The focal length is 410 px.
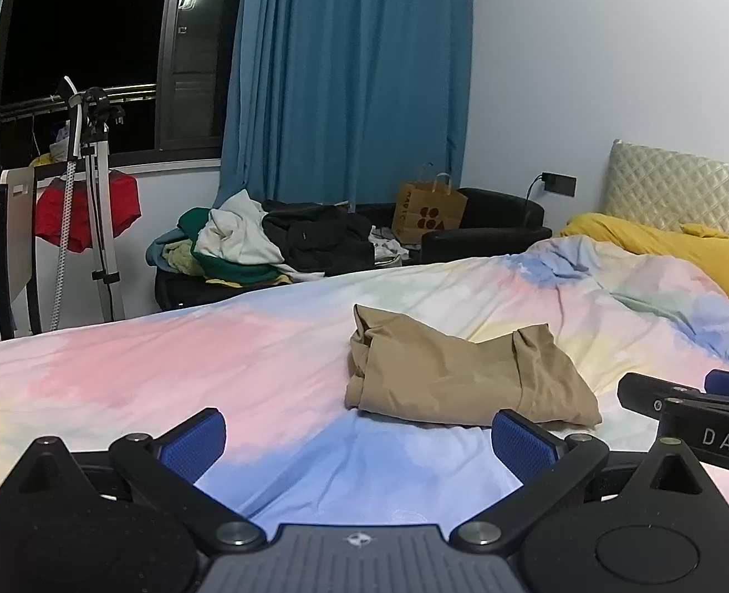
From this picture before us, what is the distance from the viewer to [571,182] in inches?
67.31

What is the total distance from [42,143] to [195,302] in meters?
1.534

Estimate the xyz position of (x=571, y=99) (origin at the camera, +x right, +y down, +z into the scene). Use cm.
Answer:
(95.3, -91.6, 160.1)

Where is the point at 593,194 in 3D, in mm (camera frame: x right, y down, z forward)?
(1018, -457, 1622)

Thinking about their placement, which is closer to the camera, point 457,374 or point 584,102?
point 457,374

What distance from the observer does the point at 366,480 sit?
40.5 centimetres

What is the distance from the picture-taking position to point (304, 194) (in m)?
1.992

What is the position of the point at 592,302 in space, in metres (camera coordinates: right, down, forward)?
(0.577, 0.011, 0.946)

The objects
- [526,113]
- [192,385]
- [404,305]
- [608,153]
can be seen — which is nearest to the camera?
[192,385]

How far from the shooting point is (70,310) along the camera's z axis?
1.552 m

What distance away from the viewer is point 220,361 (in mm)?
610

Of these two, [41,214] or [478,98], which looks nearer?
[41,214]

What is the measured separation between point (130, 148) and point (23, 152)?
27.95 inches

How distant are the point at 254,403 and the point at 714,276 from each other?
132.9 cm

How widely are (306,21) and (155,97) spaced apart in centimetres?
81.1

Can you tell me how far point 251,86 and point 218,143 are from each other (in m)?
0.372

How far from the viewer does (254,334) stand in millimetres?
699

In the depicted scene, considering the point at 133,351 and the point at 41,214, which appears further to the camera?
the point at 41,214

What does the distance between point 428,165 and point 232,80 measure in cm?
116.1

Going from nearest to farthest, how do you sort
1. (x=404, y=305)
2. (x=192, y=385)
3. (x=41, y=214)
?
(x=192, y=385), (x=404, y=305), (x=41, y=214)

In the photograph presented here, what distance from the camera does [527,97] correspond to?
1802 millimetres

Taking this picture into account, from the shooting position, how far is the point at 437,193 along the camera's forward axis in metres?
2.022

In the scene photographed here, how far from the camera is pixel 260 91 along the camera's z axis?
167.9cm
